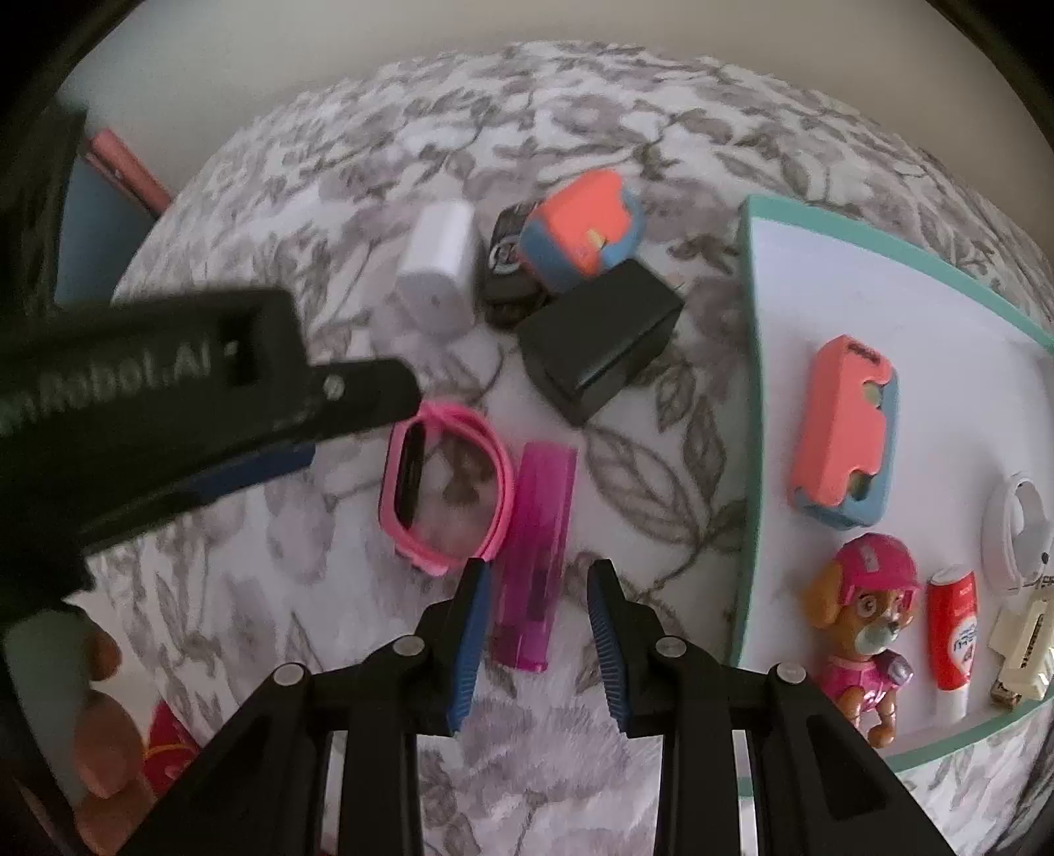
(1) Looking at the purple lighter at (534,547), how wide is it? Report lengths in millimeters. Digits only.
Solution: 22
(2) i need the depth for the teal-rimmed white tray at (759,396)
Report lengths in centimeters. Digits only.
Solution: 11.5
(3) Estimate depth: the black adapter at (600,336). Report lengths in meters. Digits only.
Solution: 0.116
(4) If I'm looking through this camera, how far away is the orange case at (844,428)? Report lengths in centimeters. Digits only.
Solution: 11.0
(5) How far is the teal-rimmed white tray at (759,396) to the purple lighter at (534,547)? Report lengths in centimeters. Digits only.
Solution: 9.0
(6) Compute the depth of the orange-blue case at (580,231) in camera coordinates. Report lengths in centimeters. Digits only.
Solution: 12.9
